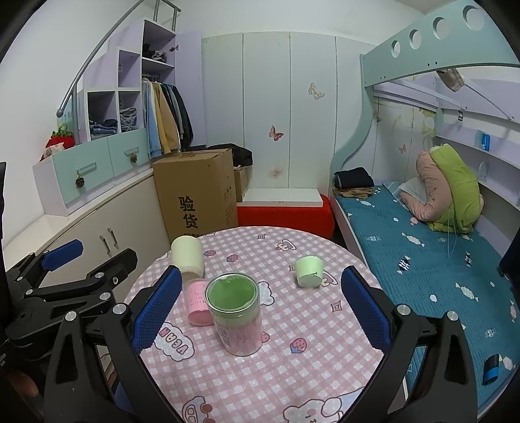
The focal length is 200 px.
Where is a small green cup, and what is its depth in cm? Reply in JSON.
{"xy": [308, 275], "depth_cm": 36.3}
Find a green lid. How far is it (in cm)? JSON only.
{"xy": [233, 293], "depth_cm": 24.8}
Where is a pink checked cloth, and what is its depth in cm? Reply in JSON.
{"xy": [292, 374], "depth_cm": 22.3}
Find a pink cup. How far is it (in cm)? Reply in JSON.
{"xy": [197, 306], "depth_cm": 29.2}
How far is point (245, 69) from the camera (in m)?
1.379
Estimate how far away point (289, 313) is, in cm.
33.5
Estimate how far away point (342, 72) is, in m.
1.286
